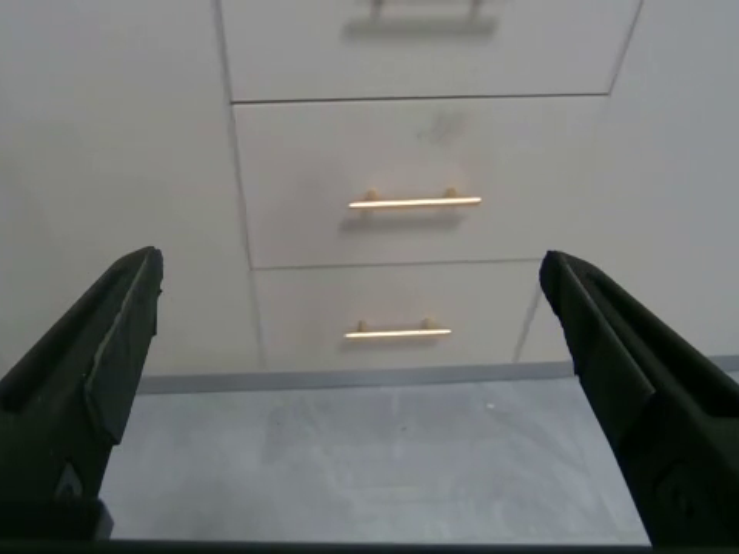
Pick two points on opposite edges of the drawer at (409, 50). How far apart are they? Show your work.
Actual size: about 40.7 cm
Edges: (227, 50), (622, 50)
Size in the image = 622 - 227 = 395 px
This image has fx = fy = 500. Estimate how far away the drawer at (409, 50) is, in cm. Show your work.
Depth = focal length * actual size / size in the image = 500 * 40.7 / 395 = 51.5 cm
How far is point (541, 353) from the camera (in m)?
0.833
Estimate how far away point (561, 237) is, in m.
0.674
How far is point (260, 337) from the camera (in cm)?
77.2
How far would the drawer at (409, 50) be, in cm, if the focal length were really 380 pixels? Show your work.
Depth = focal length * actual size / size in the image = 380 * 40.7 / 395 = 39.2 cm
